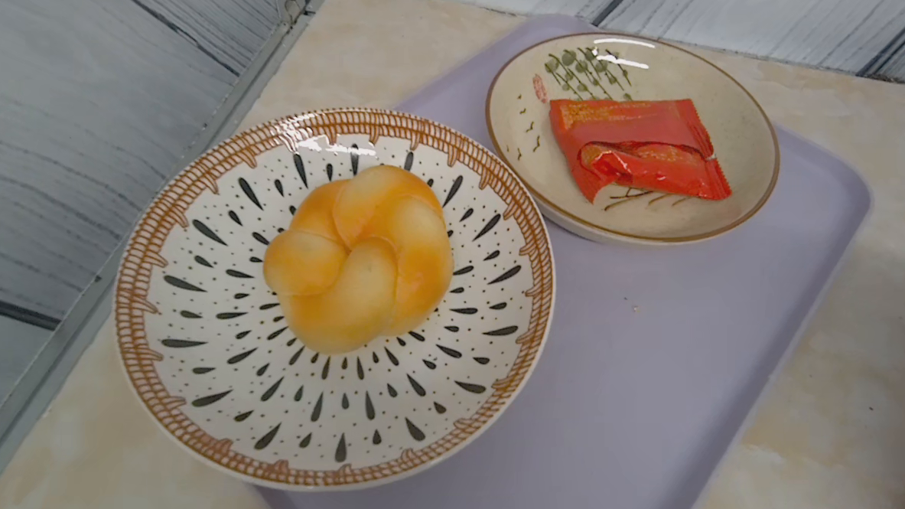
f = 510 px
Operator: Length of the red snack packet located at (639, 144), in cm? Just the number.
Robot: 9.7
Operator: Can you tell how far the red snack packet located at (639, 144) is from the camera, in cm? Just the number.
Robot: 31.9
